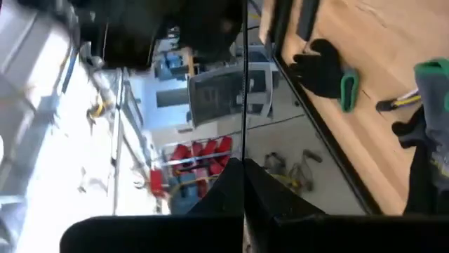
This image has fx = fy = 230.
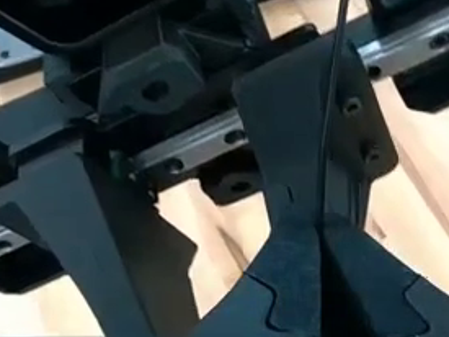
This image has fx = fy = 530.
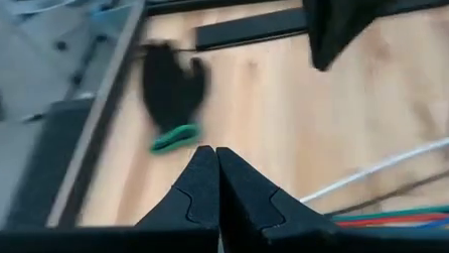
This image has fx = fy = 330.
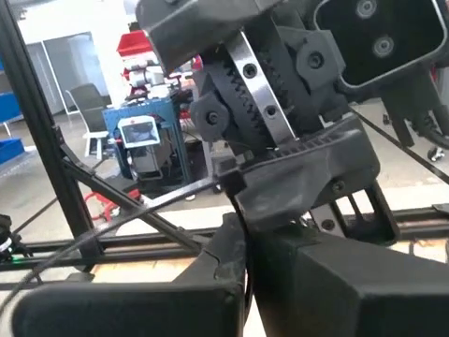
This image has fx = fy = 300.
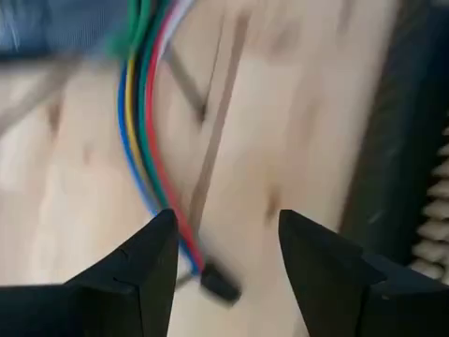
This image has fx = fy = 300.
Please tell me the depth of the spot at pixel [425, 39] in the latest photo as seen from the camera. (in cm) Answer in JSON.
{"result_cm": 23}
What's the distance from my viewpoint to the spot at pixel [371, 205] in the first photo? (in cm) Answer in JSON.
{"result_cm": 40}
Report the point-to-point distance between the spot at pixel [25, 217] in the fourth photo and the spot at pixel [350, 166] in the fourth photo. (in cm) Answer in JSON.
{"result_cm": 320}
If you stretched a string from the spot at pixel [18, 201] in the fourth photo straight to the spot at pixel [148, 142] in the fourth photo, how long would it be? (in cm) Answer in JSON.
{"result_cm": 172}
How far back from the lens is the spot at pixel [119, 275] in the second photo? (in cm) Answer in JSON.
{"result_cm": 12}
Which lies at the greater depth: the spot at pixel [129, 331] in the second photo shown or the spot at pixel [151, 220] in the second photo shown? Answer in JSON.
{"result": "spot at pixel [151, 220] in the second photo shown"}
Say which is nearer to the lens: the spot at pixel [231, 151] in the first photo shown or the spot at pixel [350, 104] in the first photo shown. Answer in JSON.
{"result": "spot at pixel [350, 104] in the first photo shown"}
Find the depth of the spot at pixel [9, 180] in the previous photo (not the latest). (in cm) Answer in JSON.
{"result_cm": 370}
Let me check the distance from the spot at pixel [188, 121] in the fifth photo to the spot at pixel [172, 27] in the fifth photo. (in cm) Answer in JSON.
{"result_cm": 8}
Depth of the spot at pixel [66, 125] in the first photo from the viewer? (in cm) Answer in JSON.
{"result_cm": 305}
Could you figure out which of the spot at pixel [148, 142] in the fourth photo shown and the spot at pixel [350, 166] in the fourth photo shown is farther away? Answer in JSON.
{"result": "spot at pixel [148, 142] in the fourth photo shown"}
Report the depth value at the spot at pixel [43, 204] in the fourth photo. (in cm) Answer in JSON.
{"result_cm": 287}
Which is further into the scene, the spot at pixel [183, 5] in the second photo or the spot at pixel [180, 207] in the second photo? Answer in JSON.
{"result": "spot at pixel [180, 207] in the second photo"}
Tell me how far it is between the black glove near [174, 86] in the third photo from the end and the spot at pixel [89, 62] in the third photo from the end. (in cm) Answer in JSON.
{"result_cm": 159}
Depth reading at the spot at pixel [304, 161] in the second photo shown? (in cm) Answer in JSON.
{"result_cm": 12}
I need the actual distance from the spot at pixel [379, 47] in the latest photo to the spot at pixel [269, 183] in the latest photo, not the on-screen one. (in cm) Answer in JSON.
{"result_cm": 13}
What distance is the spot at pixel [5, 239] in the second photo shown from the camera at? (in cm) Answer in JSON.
{"result_cm": 16}
